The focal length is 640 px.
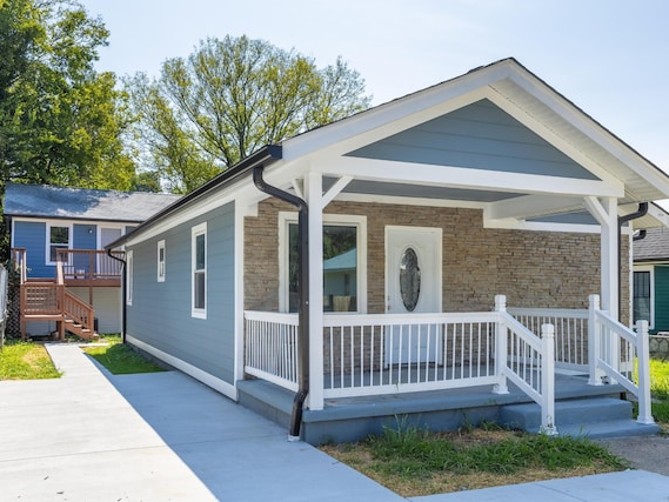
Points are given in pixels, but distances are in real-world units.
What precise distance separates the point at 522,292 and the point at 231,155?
959 inches

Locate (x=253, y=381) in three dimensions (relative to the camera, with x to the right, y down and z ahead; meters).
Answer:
(-1.02, 1.64, 8.03)

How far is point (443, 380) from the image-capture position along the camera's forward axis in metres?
7.01

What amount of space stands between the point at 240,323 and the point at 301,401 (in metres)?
2.26

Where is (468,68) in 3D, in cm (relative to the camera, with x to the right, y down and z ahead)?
(145, -197, 690)

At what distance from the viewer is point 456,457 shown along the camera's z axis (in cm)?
564

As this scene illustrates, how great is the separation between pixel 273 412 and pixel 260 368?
0.80 meters

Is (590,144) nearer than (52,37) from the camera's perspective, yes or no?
Yes

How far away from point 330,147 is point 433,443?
9.85 ft

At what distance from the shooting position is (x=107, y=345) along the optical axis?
1728 cm

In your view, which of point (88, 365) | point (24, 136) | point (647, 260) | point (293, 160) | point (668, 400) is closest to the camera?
point (293, 160)

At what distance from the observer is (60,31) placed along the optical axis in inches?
1171

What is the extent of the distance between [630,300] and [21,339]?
15.8m

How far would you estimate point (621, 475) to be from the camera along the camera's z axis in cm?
532

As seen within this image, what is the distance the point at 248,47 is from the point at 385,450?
2933 centimetres

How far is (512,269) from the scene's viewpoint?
10.0 m

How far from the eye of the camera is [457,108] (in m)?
6.90

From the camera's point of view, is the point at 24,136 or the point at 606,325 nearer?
the point at 606,325

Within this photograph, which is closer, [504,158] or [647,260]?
[504,158]

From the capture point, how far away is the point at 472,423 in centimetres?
687

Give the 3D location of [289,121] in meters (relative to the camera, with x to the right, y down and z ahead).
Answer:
(-2.29, -6.64, 32.73)

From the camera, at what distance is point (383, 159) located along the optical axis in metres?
6.53

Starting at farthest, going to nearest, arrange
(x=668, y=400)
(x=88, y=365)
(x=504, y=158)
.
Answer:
(x=88, y=365) → (x=668, y=400) → (x=504, y=158)
